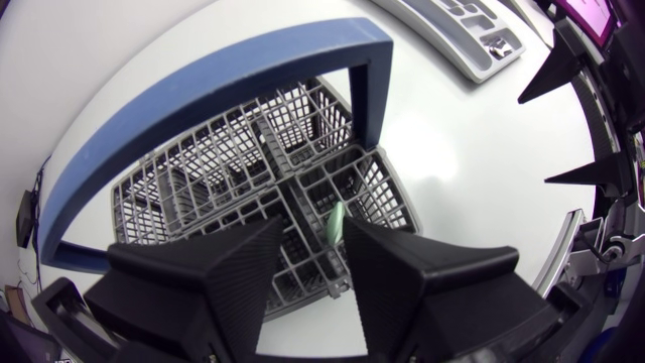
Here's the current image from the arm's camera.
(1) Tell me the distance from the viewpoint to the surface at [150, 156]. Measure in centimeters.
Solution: ~15.5 centimeters
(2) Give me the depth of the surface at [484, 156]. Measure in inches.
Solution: ~10.0 inches
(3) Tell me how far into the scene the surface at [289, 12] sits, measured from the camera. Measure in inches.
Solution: ~15.3 inches
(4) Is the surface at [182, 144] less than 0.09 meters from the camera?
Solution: no
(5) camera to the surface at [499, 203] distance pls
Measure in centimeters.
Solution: ~23.1 centimeters
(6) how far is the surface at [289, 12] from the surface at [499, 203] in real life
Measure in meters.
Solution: ~0.494 meters
